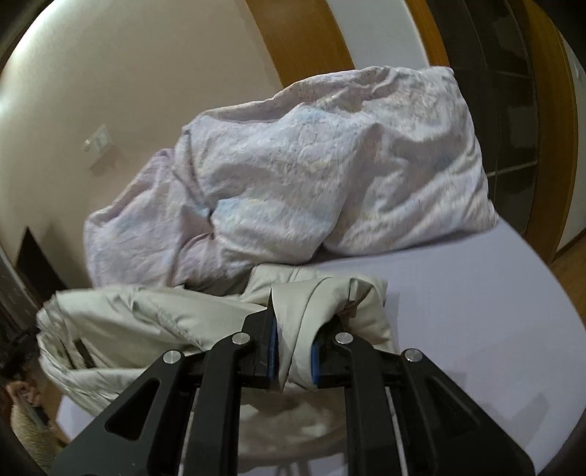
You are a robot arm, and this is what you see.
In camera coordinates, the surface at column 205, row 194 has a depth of 0.445 metres.
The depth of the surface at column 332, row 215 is 0.373 metres.
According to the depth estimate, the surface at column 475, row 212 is 0.312 metres from the camera.
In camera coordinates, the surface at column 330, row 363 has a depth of 0.068 metres.
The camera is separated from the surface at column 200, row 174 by 0.434 metres.
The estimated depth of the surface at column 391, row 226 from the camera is 0.354 metres.
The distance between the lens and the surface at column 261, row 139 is 0.371 metres.
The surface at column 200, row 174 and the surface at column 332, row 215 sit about 0.285 metres from each other.
